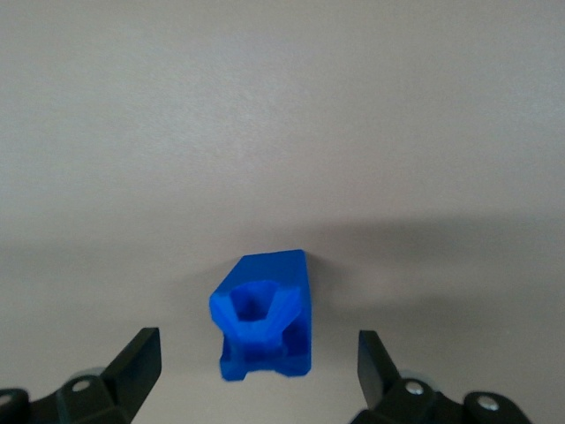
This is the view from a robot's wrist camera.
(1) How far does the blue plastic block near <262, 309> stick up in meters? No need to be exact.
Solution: 0.09 m.
